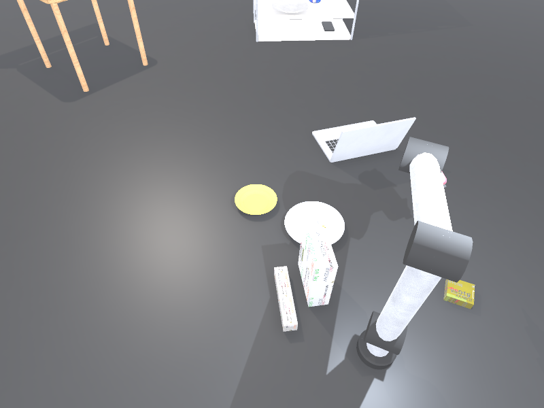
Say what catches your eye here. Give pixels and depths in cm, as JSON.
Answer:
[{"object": "plate", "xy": [256, 199], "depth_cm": 148.3}, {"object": "box", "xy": [317, 264], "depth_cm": 103.6}, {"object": "laptop", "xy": [362, 139], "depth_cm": 155.0}]

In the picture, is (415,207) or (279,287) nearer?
(415,207)

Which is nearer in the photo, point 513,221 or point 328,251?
point 328,251

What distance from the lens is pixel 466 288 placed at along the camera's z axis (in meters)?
1.20

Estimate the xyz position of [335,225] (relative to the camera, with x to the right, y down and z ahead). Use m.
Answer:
(0.232, 0.078, 1.394)

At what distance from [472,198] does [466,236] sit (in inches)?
38.86

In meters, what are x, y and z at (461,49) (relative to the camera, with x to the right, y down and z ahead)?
(1.195, -0.972, 2.407)

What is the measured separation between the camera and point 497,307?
1.19m

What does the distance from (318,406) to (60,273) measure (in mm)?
905

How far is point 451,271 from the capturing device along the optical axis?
63.3 cm

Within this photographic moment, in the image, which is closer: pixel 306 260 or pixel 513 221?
pixel 306 260

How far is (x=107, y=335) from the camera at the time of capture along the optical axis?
3.634 ft

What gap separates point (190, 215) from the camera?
1.43 m

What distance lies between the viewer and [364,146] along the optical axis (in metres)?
1.61

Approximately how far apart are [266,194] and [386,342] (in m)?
0.72

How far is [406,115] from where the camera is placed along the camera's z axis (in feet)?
6.24

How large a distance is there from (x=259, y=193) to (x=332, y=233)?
1.098 feet

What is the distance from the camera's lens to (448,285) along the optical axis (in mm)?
1209
